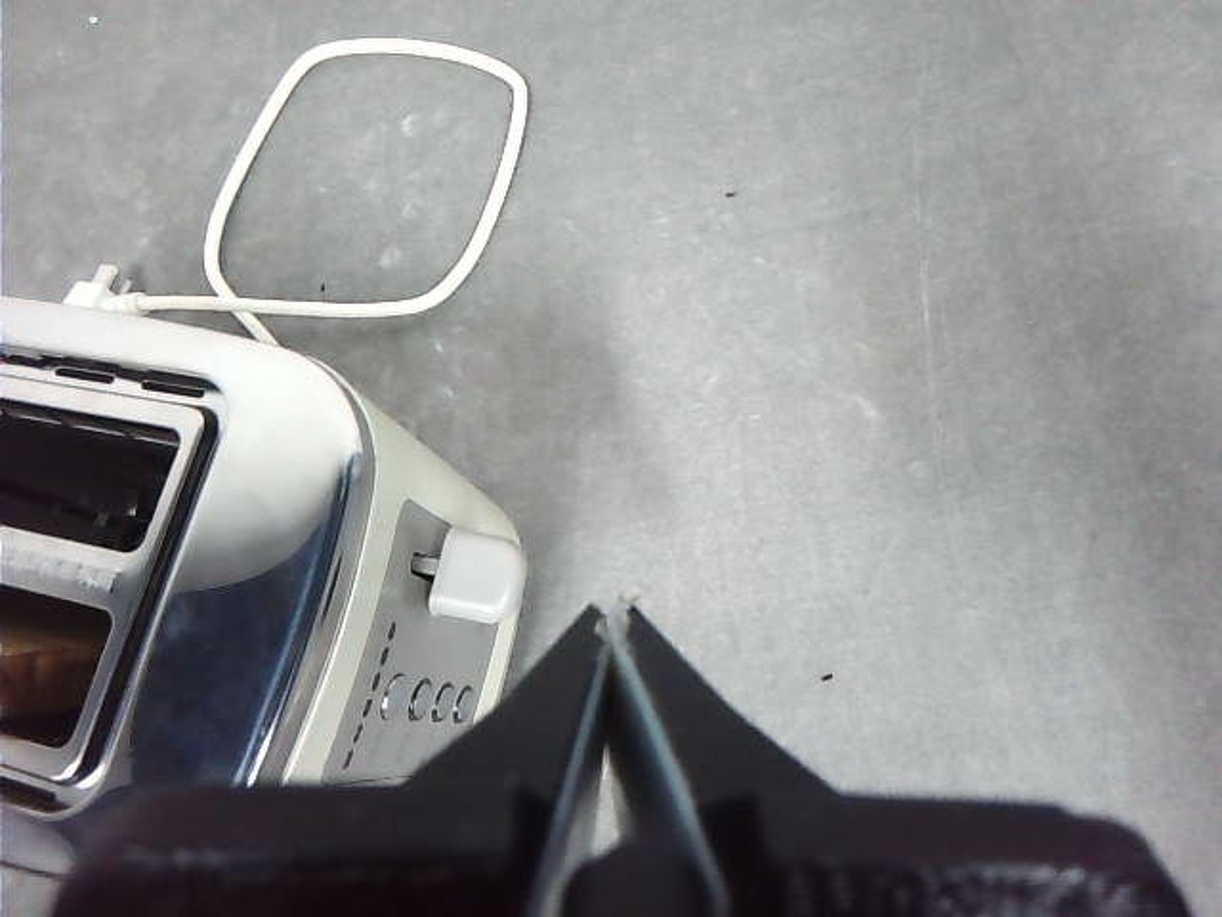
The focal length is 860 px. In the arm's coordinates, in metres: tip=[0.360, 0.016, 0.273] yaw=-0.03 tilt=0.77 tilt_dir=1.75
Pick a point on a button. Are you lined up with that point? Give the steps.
Button: pixel (463, 705)
Going straight down, the gripper lands at: (734, 733)
Error right in the picture ≈ -0.098 m
Error up in the picture ≈ 0.006 m
Picture right, in the arm's axes = (cos(yaw), sin(yaw)) = (cos(-0.03), sin(-0.03)) = (1.000, -0.030)
Picture up, in the arm's axes = (-sin(yaw), cos(yaw)) = (0.030, 1.000)
Move = error right × picture right + error up × picture up = -0.098 × (1.000, -0.030) + 0.006 × (0.030, 1.000) = (-0.098, 0.009) m
Goal = tip + move = (0.360, 0.016) + (-0.098, 0.009) = (0.262, 0.025) m
Length of the move = √((-0.098)² + 0.009²) = 0.098 m
Lined up (within 0.02 m)? 0.098 ≥ 0.02, so no
